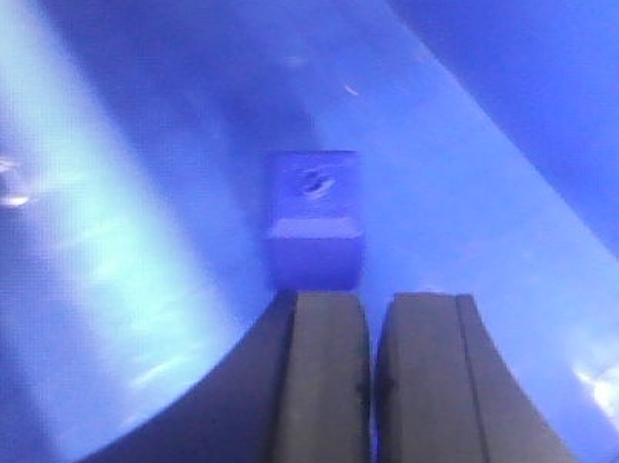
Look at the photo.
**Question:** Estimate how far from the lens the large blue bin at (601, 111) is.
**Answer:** 35.2 cm from the camera.

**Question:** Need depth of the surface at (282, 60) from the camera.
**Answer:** Approximately 46.7 cm.

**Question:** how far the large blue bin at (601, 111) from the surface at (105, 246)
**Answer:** It comes to 26.2 cm.

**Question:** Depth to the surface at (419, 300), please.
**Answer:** Maybe 11.2 cm.

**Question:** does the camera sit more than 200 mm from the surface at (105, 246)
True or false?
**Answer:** True.

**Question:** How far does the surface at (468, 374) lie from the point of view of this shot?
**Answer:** 9.5 cm from the camera.

